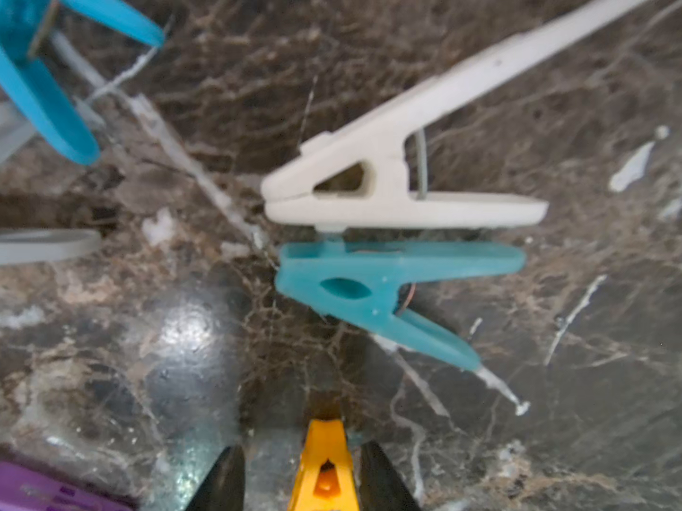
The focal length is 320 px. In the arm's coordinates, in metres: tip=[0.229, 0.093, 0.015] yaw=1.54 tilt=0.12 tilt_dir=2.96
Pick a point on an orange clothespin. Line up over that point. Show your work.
Orange clothespin: pixel (322, 486)
Spot straight below the gripper: (302, 463)
Offset right in the image ~ 0.006 m
Offset up in the image ~ -0.006 m
Image right, in the arm's axes = (cos(yaw), sin(yaw)) = (cos(1.54), sin(1.54)) = (0.031, 1.000)
Image up, in the arm's axes = (-sin(yaw), cos(yaw)) = (-1.000, 0.031)
Move = offset right * image right + offset up * image up = 0.006 * (0.031, 1.000) + (-0.006) * (-1.000, 0.031) = (0.006, 0.006) m
Goal = tip + move = (0.229, 0.093) + (0.006, 0.006) = (0.235, 0.099) m
Distance to move = sqrt(0.006**2 + 0.006**2) = 0.008 m
Lined up already (within 0.02 m)? 0.008 < 0.02, so yes
